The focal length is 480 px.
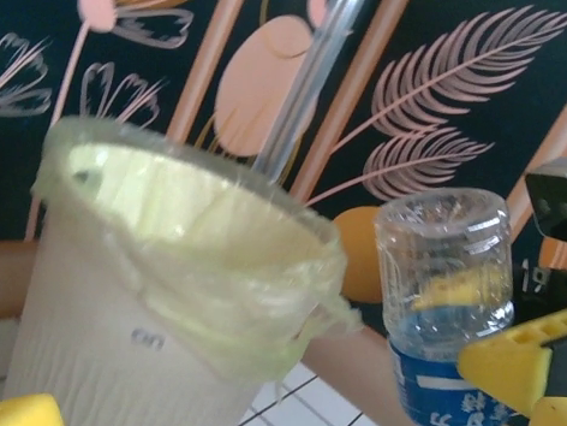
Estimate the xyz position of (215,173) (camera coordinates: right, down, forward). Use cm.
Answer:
(-7.8, -4.5, 55.6)

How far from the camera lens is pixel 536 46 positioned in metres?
0.730

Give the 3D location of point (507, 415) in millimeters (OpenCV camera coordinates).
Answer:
(115, 103, 234)

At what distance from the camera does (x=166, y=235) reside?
559mm

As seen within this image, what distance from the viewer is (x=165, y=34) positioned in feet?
2.030

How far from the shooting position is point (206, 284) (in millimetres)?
313

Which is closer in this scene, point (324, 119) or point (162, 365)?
point (162, 365)

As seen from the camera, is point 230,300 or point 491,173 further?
point 491,173

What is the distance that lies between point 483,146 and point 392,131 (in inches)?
6.08

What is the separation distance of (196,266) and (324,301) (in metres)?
0.121

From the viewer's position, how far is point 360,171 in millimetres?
869

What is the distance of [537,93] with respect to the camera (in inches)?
28.67

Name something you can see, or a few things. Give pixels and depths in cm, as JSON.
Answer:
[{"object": "bin", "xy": [123, 364], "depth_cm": 34.4}]

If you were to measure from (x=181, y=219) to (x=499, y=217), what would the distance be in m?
0.408

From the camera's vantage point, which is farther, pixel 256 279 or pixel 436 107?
pixel 436 107

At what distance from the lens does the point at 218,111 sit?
2.533 feet

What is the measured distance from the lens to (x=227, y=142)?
83.4 centimetres

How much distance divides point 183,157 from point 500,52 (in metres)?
0.533
